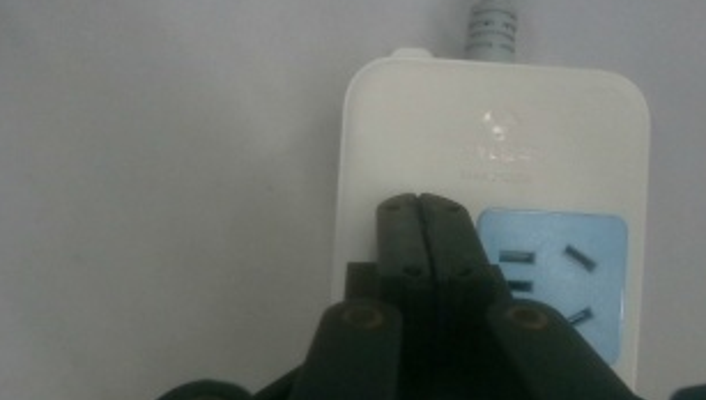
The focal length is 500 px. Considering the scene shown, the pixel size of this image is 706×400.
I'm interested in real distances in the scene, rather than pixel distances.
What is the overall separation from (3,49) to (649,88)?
0.600 feet

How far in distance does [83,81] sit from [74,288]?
0.058 meters

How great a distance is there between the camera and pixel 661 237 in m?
0.140

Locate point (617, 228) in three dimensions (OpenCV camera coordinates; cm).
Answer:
(6.0, 0.6, 11.0)

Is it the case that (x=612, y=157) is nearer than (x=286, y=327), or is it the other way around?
(x=612, y=157)

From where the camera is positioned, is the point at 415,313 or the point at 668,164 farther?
the point at 668,164

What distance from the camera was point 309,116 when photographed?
14.1 centimetres

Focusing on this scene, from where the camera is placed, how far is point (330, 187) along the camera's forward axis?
0.141 m

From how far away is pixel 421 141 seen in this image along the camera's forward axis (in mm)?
112

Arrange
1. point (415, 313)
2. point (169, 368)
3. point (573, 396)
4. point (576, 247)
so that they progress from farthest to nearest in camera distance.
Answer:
point (169, 368), point (576, 247), point (415, 313), point (573, 396)

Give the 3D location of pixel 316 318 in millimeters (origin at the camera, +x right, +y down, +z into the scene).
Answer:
(-10, 33, 141)

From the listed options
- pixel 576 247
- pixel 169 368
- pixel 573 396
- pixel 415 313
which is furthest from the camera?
pixel 169 368

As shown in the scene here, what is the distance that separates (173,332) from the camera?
5.53 inches

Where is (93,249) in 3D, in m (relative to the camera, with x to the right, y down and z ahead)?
(-0.072, 0.014, 0.141)

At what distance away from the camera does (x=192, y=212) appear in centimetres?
14.1

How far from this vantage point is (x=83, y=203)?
0.141 m

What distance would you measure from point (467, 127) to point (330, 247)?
53 mm

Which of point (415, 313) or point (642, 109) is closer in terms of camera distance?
point (415, 313)

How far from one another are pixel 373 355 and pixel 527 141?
6.9 centimetres

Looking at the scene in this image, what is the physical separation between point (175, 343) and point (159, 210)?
37 millimetres

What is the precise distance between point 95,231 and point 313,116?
6.9cm

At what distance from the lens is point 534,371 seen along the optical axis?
0.059 m

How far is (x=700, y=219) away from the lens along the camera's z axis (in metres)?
0.140
